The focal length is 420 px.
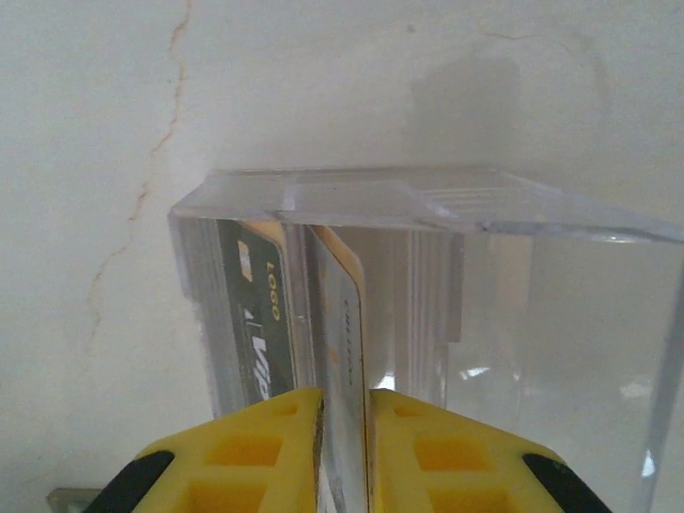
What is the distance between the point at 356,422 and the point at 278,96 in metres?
0.10

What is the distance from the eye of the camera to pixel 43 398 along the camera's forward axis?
0.21 metres

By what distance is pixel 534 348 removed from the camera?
134mm

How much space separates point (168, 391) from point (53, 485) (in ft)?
0.38

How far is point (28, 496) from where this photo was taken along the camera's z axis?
23.7 centimetres

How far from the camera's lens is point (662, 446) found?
13.4cm

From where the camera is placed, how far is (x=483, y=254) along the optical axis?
0.13 m

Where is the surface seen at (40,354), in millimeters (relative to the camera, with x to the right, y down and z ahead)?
(-141, 46, 196)

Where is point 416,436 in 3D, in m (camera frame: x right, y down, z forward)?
(0.013, 0.030, 0.070)

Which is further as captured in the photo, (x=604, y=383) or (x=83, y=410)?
(x=83, y=410)

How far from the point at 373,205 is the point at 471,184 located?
0.097 feet

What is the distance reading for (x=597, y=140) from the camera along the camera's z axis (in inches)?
4.40

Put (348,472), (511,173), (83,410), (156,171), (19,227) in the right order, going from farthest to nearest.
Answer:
(83,410)
(19,227)
(156,171)
(511,173)
(348,472)

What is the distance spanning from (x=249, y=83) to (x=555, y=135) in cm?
9.1

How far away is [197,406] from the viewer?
0.18 m

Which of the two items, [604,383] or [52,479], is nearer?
[604,383]

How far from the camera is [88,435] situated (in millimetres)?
206

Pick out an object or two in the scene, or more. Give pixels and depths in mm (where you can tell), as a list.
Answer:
- dark card [257, 310]: 121 mm
- pale card [344, 310]
